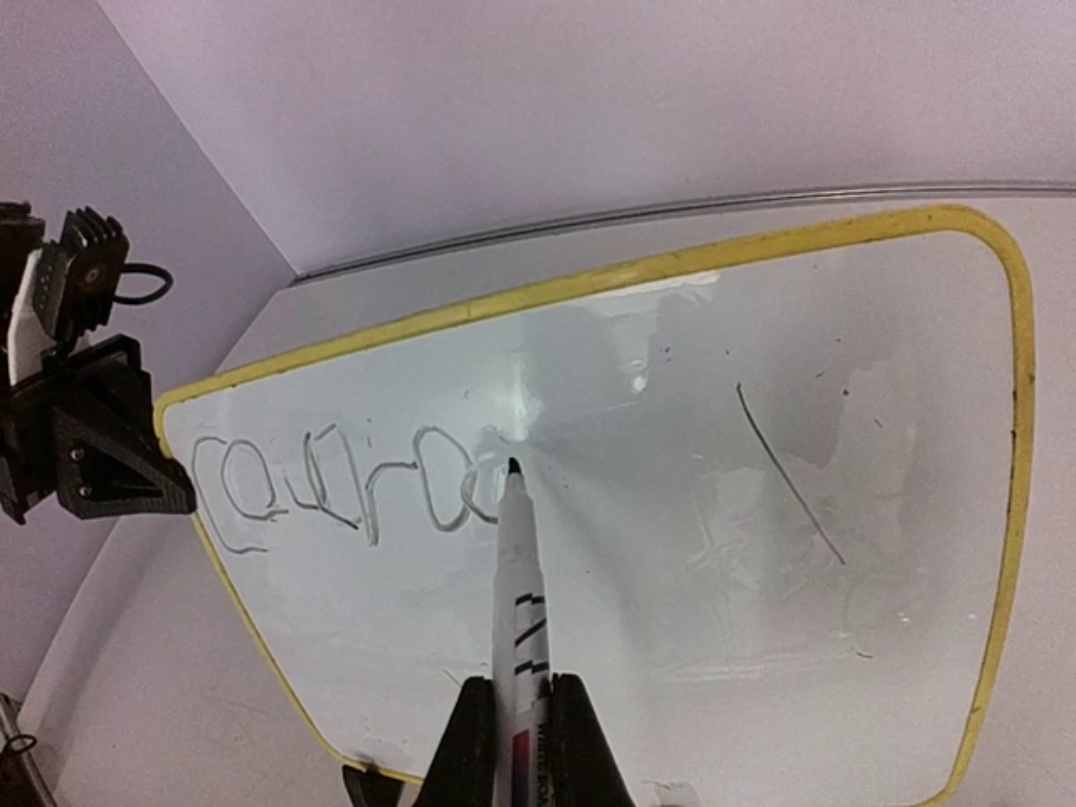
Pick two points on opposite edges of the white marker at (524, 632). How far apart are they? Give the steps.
Real span ≈ 1.0 cm
Edges: (493, 633), (547, 632)
Span in the image = √((547 − 493)² + (633 − 632)²) = 54 px
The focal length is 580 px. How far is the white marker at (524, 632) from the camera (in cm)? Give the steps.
Depth = focal length × real span / span in the image = 580 × 1.0 / 54 = 10.7 cm
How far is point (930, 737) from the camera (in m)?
0.140
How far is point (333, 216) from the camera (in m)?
0.730
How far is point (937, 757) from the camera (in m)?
0.141
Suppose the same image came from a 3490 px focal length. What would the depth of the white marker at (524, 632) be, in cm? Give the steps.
Depth = focal length × real span / span in the image = 3490 × 1.0 / 54 = 64.6 cm
